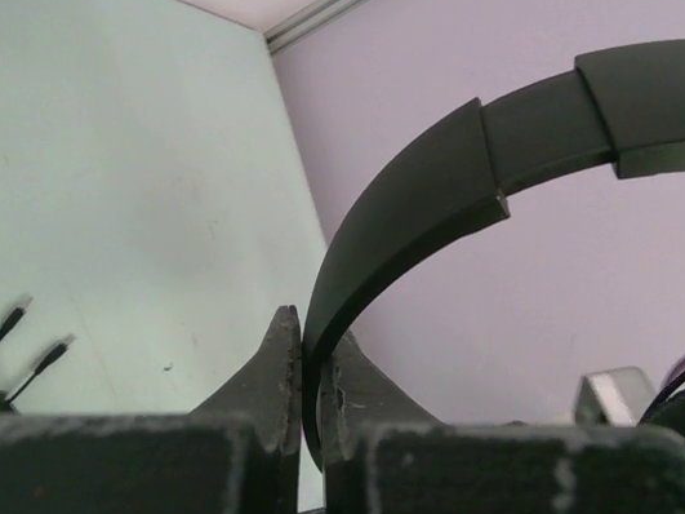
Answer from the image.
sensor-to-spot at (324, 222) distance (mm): 924
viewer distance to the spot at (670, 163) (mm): 73
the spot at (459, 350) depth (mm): 837
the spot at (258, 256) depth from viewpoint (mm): 720
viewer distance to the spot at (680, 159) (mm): 72
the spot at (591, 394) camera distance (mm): 231
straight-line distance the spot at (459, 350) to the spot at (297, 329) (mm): 748
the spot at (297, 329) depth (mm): 122
